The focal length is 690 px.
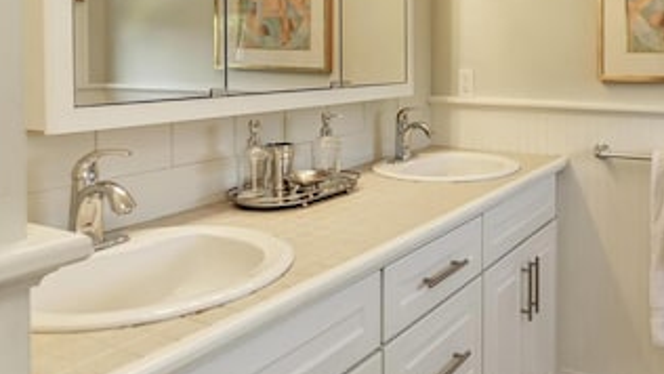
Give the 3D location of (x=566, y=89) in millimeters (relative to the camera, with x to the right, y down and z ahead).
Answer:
(822, -343, 2331)

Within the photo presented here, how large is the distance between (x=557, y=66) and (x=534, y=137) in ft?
0.89

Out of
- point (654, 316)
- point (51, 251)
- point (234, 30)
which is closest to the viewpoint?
point (51, 251)

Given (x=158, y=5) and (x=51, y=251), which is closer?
(x=51, y=251)

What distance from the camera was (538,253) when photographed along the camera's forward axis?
2191 millimetres

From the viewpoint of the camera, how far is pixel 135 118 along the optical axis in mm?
1509

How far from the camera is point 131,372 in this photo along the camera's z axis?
88 centimetres

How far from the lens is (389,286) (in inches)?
54.3

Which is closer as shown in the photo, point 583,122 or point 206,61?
point 206,61

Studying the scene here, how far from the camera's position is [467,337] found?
1.71 meters

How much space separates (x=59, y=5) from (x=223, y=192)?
0.63 m

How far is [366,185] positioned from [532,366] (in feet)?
2.64

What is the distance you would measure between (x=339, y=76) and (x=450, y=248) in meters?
0.74

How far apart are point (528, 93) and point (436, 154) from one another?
15.9 inches

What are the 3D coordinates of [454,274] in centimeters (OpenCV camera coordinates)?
(29, 21, 164)

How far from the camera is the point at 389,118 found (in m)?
2.46

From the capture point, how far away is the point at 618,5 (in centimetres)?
215

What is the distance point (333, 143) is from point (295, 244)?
2.41 ft

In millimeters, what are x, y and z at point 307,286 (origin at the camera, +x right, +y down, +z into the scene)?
(-33, 157, 1143)

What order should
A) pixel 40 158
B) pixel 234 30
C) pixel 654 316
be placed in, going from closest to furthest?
1. pixel 40 158
2. pixel 234 30
3. pixel 654 316

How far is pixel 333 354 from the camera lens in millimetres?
1231

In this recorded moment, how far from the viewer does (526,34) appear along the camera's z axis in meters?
2.40

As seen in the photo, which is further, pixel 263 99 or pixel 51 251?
pixel 263 99
